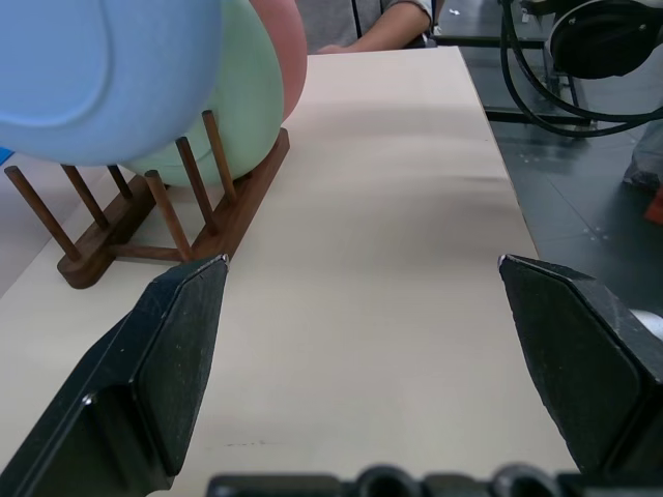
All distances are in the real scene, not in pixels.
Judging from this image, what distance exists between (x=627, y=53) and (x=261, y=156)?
259mm

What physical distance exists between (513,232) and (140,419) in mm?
293

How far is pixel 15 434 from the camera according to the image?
22.0 cm

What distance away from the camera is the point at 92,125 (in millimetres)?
202

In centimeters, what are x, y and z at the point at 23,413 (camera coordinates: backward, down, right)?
(-22.8, 9.3, -17.5)

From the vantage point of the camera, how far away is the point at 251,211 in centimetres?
33.4

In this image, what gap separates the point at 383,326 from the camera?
249mm

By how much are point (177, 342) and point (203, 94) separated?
0.172m

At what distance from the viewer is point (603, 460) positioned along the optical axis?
6.6 cm

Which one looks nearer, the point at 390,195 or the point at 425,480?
the point at 425,480

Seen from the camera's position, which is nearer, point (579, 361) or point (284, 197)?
point (579, 361)

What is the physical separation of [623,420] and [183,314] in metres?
0.074

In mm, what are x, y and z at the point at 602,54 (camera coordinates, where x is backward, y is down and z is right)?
(-263, -128, 176)

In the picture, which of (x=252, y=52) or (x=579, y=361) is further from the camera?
(x=252, y=52)

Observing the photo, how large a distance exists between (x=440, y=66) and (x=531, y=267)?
0.534 metres

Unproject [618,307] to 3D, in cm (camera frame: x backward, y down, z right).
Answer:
(-7.0, 1.0, 5.0)

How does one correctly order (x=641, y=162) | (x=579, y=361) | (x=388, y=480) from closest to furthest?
(x=388, y=480) → (x=579, y=361) → (x=641, y=162)

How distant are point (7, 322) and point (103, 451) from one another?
29.0cm

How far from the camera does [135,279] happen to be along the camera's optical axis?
0.297 meters

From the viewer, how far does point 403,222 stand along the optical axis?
1.049 feet

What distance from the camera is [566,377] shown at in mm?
75

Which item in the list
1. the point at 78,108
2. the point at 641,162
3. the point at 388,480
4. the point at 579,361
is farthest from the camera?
the point at 641,162

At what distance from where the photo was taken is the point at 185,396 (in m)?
0.074
